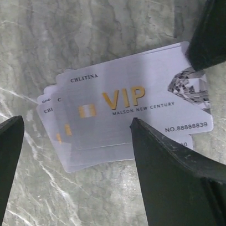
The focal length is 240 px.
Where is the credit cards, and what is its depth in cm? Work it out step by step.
Position in the image: (118, 115)
Endpoints: (46, 130), (208, 90)
Apparent span = sqrt((208 - 46)^2 + (130 - 90)^2) = 167 px
Physical span ≈ 10.9 cm
Distance from the camera = focal length * physical span / apparent span = 240 * 10.9 / 167 = 15.7 cm
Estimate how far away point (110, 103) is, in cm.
15.7
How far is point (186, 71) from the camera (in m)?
0.145
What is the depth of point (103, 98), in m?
0.157
